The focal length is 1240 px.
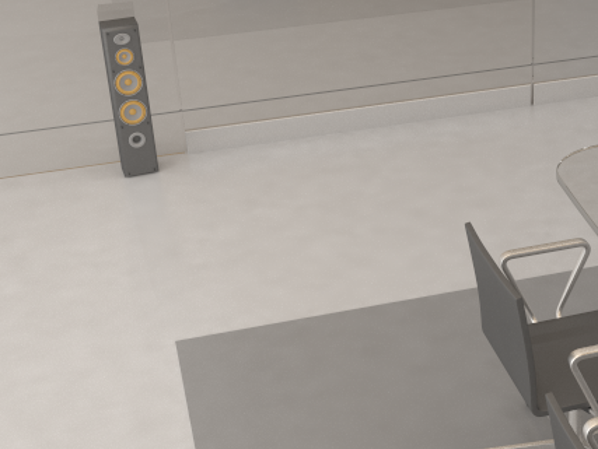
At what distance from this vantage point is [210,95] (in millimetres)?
5792

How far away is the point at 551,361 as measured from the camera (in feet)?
11.4

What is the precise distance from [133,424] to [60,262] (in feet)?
3.83

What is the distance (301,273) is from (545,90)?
6.32 feet

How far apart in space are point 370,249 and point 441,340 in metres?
0.72

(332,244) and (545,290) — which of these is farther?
(332,244)

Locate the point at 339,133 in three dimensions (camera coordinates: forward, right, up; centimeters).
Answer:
(598, 20, 44)

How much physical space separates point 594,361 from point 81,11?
302cm

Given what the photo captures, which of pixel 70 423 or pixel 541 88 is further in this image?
pixel 541 88

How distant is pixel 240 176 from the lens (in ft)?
18.5

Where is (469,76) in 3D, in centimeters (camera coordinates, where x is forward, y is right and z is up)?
(599, 83, 72)

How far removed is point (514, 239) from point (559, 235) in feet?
0.61

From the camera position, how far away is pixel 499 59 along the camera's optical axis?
597 cm

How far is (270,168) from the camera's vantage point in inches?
224

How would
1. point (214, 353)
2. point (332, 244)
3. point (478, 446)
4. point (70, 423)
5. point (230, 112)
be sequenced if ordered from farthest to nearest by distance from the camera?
1. point (230, 112)
2. point (332, 244)
3. point (214, 353)
4. point (70, 423)
5. point (478, 446)

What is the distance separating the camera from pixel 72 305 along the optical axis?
4789mm

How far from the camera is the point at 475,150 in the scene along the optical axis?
570 centimetres

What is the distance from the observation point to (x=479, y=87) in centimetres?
602

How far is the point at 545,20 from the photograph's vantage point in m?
5.92

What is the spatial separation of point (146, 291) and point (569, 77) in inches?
98.3

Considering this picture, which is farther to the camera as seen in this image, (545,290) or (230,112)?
(230,112)

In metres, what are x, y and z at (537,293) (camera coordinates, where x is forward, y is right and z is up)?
(4.58, 0.89, -0.26)

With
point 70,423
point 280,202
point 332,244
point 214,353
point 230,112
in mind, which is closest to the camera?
point 70,423
